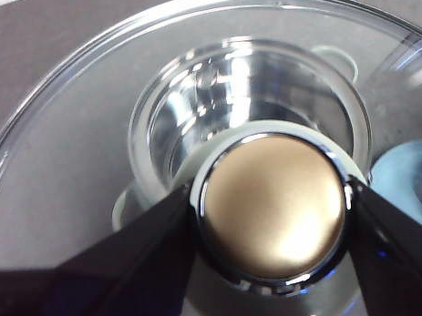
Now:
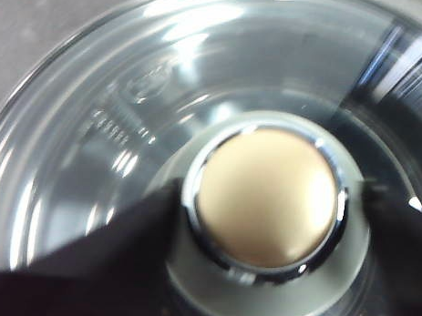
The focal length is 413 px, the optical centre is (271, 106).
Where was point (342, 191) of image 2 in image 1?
moved
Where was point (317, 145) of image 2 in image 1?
moved
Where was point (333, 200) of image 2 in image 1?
moved
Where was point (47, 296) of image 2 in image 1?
on the gripper
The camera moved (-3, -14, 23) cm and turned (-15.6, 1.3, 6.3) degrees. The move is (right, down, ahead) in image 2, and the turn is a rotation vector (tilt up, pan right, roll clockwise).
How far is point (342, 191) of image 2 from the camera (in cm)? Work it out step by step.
Match in image 1: it moved, so can't triangulate
Estimated depth ~ 12.0 cm
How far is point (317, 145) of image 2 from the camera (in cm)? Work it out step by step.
Match in image 1: it moved, so can't triangulate
Estimated depth ~ 12.4 cm
